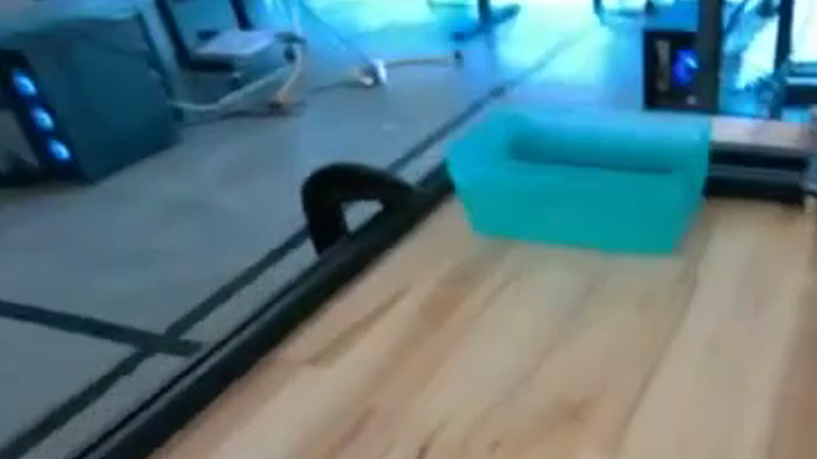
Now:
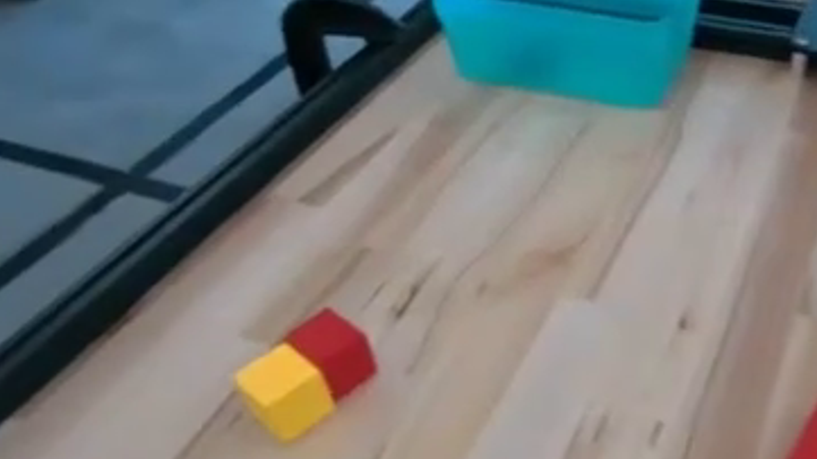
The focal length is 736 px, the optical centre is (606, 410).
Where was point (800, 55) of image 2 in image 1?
[812, 198]
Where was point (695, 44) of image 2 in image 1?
[707, 192]
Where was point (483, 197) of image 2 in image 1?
[495, 352]
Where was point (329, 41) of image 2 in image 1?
[346, 207]
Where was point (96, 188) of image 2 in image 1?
[131, 350]
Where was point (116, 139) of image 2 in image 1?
[154, 303]
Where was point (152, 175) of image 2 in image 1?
[186, 335]
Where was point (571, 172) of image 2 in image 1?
[586, 323]
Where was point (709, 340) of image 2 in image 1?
out of view
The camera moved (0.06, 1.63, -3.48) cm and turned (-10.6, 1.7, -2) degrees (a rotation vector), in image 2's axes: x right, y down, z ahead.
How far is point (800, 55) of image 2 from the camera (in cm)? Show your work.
Match in image 1: (812, 198)
Lens distortion: small
Without the rotation = (812, 198) rotated by (10.6, -1.7, 2) degrees = (813, 51)
Parallax in x = 813 − 800 = 13 px
Pixels from centre = 813 − 606 = 207 px
Depth = (focal length × move right − pixels from centre × move ahead) / parallax = (736 × 0.06 − 207 × (-3.48)) / 13 = (44.16 − (-720.36)) / 13 = 764.52 / 13 = 58.8 cm
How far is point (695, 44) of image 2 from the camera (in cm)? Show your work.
Match in image 1: (707, 192)
Lens distortion: small
Without the rotation = (707, 192) rotated by (10.6, -1.7, 2) degrees = (702, 38)
Parallax in x = 702 − 695 = 7 px, too small to triangulate
Estimated depth ≈ 61.8 cm
